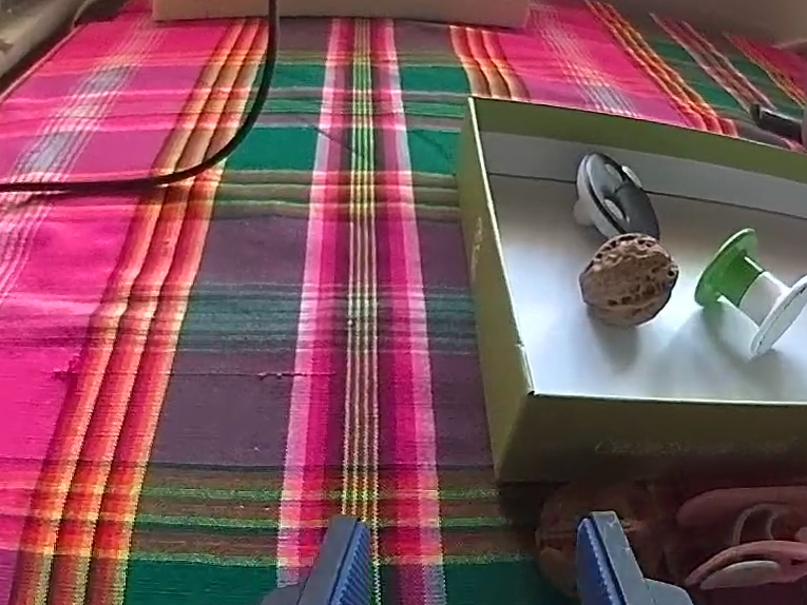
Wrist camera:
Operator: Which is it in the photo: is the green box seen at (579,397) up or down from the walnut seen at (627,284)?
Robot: down
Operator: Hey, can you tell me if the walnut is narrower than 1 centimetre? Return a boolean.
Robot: false
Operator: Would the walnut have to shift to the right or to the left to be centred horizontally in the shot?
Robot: left
